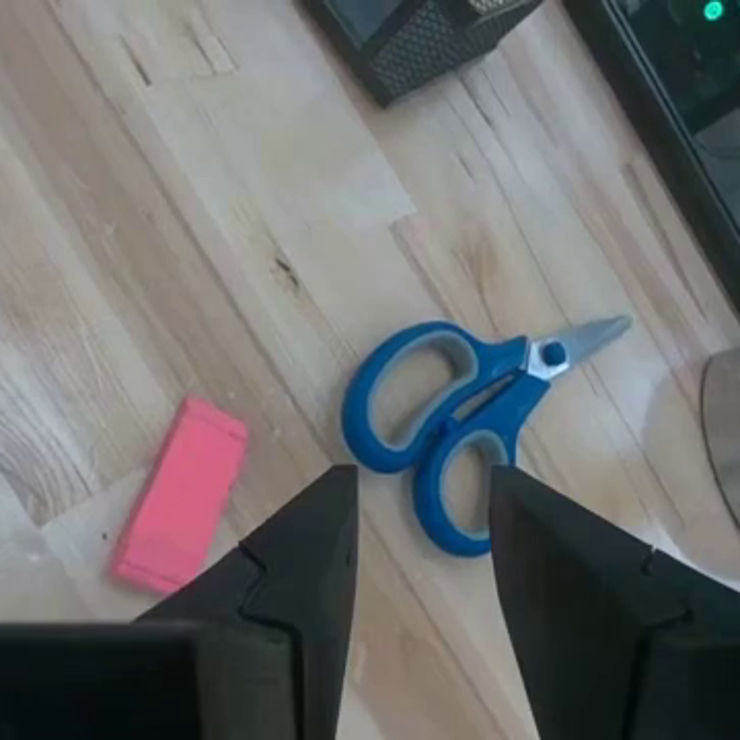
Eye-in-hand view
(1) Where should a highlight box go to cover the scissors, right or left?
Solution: right
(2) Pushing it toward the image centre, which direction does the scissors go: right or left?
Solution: left
